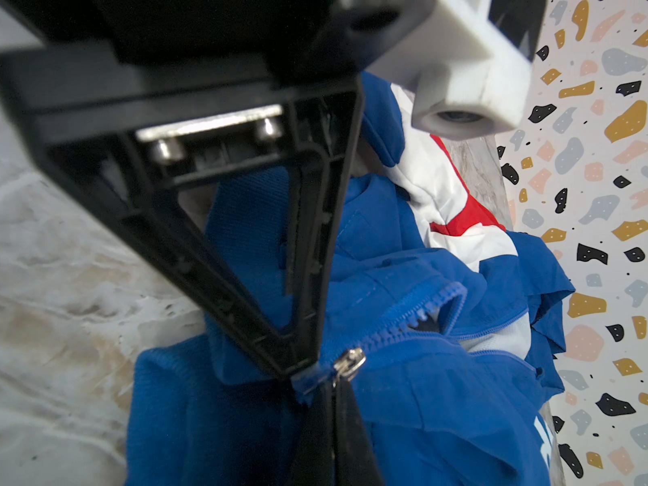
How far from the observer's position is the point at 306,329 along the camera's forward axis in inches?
3.42

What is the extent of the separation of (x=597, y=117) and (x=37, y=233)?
712 mm

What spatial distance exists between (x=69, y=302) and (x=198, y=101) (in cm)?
10.5

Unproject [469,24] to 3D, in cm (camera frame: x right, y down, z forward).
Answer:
(3.9, -5.4, 7.1)

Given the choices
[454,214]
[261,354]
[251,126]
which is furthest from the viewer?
[454,214]

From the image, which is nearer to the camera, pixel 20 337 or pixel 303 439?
pixel 303 439

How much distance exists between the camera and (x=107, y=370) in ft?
0.369

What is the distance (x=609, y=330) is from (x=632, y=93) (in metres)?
0.367

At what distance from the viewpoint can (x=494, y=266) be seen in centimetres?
28.3

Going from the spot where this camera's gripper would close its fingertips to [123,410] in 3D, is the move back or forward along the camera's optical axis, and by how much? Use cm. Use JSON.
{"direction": "forward", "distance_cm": 1.9}

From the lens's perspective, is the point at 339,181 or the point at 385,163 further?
the point at 385,163

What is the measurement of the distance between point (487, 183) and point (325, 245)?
1.584ft

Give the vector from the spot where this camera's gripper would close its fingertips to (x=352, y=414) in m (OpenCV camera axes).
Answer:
(0.005, -0.005, -0.019)

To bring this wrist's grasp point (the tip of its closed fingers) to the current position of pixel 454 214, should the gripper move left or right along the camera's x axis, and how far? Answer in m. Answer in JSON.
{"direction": "right", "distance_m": 0.107}

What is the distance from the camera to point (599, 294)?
446 millimetres

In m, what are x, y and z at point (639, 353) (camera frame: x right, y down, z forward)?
(0.495, 0.162, 0.409)

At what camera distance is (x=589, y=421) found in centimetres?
44.6

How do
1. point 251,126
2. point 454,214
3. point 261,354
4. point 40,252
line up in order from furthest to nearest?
1. point 454,214
2. point 40,252
3. point 261,354
4. point 251,126

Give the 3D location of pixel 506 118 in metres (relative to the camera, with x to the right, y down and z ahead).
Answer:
(0.058, -0.037, 0.084)

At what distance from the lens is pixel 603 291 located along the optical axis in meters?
0.443

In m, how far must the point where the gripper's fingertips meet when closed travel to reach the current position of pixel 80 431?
0.095

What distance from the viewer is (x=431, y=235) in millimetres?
221

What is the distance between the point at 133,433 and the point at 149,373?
0.019 metres

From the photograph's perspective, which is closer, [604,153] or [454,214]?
[454,214]

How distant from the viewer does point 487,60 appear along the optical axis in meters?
0.077

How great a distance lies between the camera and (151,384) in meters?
0.105

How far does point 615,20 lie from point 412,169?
578 millimetres
